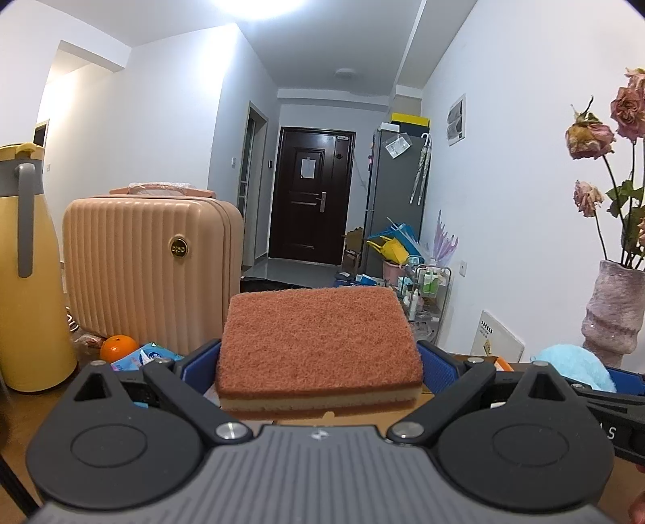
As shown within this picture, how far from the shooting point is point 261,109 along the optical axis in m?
3.465

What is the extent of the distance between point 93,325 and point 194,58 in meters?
2.918

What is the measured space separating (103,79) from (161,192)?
3.586 meters

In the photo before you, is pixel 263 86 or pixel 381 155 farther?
pixel 263 86

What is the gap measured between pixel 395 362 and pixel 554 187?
43.70 inches

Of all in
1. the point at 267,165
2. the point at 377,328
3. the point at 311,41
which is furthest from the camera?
the point at 267,165

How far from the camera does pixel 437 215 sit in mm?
2330

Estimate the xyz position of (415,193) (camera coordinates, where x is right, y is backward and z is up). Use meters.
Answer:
(0.921, -2.775, 0.740)

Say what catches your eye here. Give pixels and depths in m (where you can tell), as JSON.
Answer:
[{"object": "sponge", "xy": [319, 347], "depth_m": 0.133}, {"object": "blue tissue pack", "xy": [151, 353]}, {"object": "peach suitcase", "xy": [149, 266], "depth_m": 0.360}, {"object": "yellow thermos", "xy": [28, 274]}]

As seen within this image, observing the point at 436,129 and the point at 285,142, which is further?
the point at 285,142

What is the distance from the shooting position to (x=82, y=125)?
2.372 metres

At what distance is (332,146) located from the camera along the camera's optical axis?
4.351 meters

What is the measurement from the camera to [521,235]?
1062mm

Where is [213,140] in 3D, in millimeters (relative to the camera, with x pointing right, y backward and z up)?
(-954, -2373, 1142)

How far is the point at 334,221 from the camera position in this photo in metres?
4.597

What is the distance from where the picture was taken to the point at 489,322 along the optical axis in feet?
4.060

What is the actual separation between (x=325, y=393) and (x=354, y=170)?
456.9 cm

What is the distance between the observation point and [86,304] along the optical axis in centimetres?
38.1
